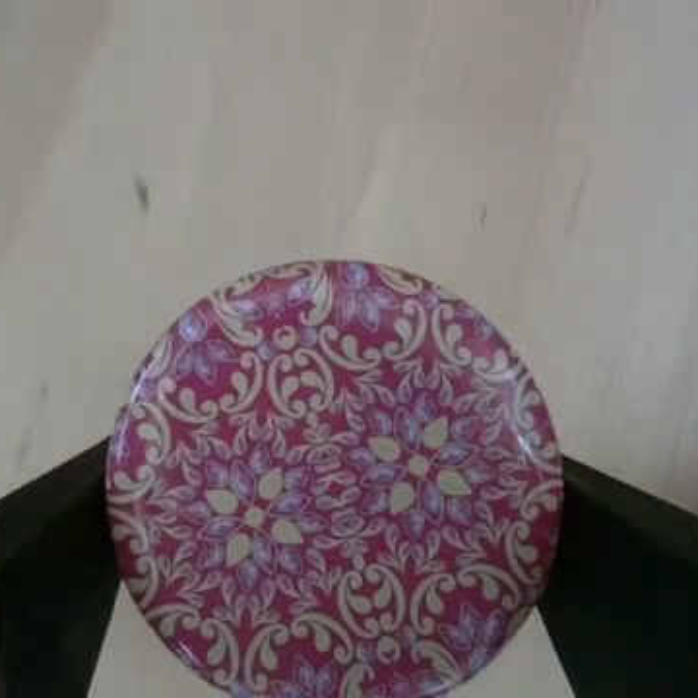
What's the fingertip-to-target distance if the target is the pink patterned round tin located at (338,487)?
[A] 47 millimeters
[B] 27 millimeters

B

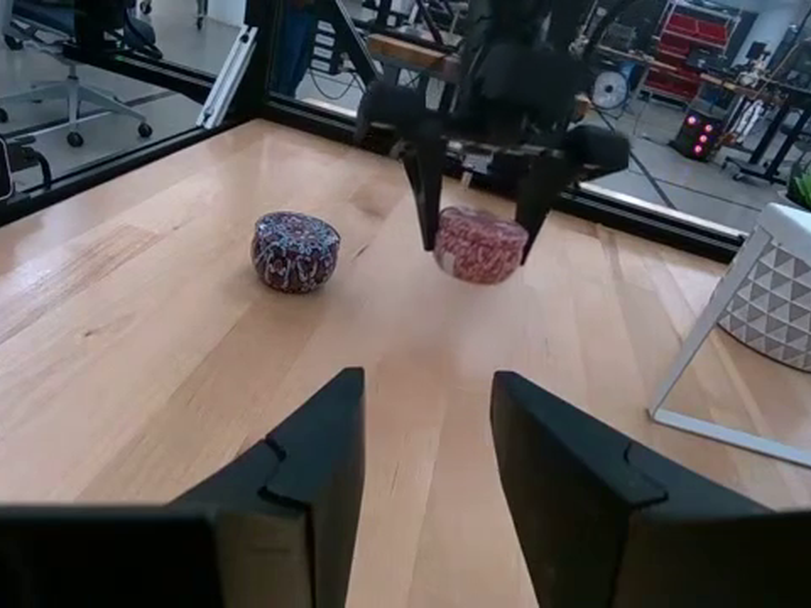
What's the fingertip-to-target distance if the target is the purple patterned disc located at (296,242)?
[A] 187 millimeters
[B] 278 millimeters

B

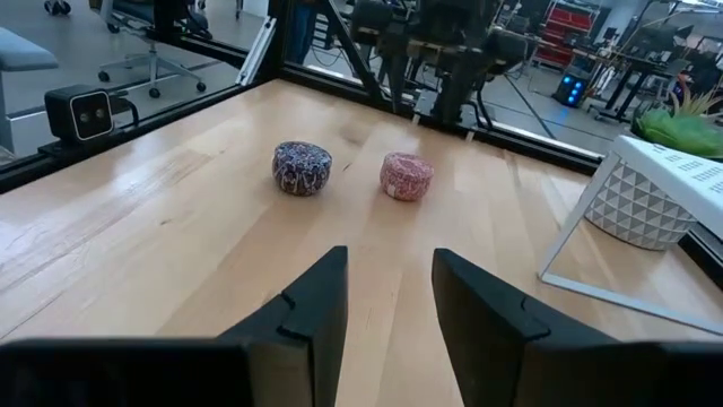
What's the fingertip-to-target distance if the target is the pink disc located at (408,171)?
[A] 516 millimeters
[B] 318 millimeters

B

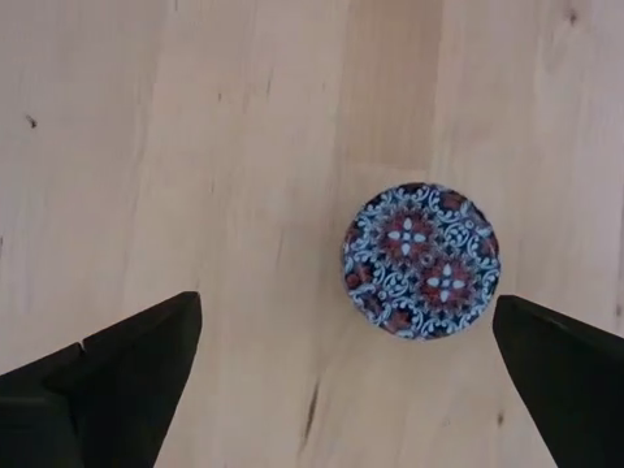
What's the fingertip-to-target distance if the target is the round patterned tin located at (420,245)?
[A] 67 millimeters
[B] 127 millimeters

A

